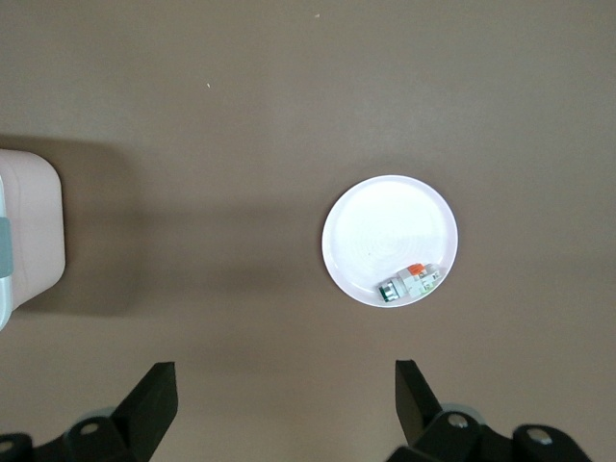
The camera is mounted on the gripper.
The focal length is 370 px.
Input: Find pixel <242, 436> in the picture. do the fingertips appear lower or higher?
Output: The fingertips are higher in the picture.
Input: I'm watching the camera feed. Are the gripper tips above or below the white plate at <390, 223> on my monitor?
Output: In the frame, the gripper tips are below the white plate at <390, 223>.
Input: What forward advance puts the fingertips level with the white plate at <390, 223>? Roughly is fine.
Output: The white plate at <390, 223>: 0.36m.
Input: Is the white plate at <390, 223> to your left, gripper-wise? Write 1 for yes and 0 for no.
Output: 0
